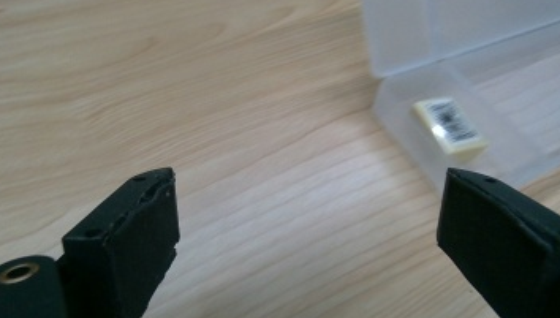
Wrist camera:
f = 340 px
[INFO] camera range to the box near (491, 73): 0.212 meters
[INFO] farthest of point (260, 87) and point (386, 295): point (260, 87)
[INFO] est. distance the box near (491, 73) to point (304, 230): 0.161 meters
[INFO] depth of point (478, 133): 0.176 meters
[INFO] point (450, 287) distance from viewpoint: 0.133 meters
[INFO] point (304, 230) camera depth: 0.141 meters
